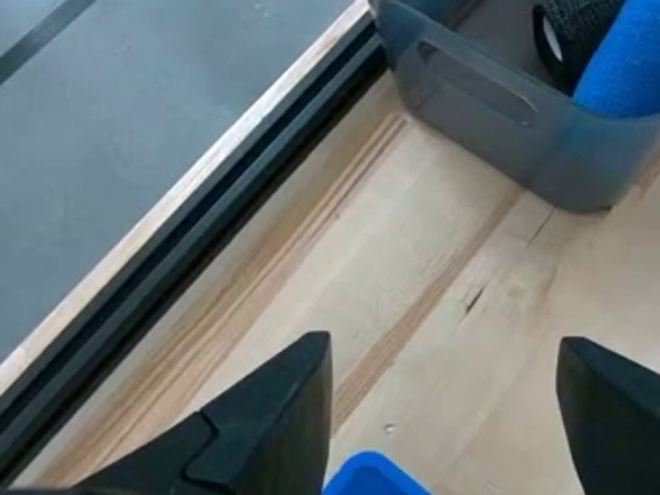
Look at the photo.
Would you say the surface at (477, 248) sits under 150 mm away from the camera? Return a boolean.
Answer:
false
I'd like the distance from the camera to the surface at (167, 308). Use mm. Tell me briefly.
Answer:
The surface at (167, 308) sits about 288 mm away.
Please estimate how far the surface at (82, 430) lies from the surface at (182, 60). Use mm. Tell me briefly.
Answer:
Roughly 1393 mm in a straight line.
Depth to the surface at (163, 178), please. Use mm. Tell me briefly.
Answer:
Roughly 1395 mm from the viewpoint.
